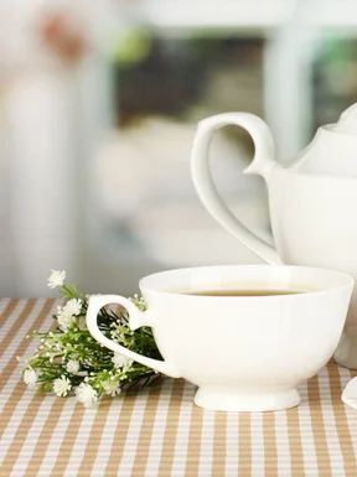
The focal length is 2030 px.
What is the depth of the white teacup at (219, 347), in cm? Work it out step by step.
Opposite edges: (85, 317), (346, 317)
True size: about 12.3 cm
Size in pixels = 346 - 85 = 261 px
Depth = focal length * true size / size in pixels = 2030 * 12.3 / 261 = 95.7 cm
